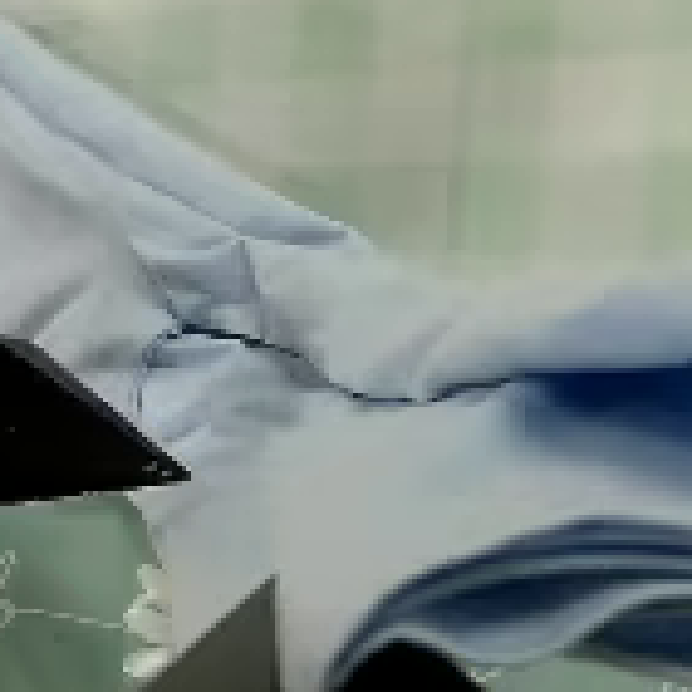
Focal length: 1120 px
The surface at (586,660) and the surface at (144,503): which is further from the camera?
surface at (144,503)
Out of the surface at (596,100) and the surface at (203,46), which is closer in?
surface at (596,100)
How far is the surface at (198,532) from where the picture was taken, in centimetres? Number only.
47.2
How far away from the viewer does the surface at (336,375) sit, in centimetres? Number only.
45.8
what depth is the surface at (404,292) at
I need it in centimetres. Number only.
45.9
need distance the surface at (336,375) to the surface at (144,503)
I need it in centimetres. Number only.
10.9
